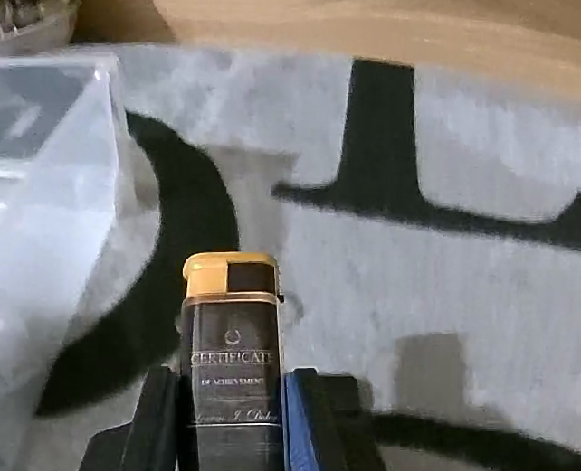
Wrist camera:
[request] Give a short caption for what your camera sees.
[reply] Small printed item on patterned fabric
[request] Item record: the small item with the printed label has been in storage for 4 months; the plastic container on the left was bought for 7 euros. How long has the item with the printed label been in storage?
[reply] 4 months
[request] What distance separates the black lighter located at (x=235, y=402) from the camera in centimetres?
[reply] 10.9 centimeters
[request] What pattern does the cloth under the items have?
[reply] It has bold, dark shapes on a pale grey background.
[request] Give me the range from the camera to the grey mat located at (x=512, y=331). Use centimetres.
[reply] 21.6 centimeters
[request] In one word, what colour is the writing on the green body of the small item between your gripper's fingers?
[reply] White, but the body is black.
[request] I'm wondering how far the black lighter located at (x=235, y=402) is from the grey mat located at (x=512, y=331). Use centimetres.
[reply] 14.9 centimeters
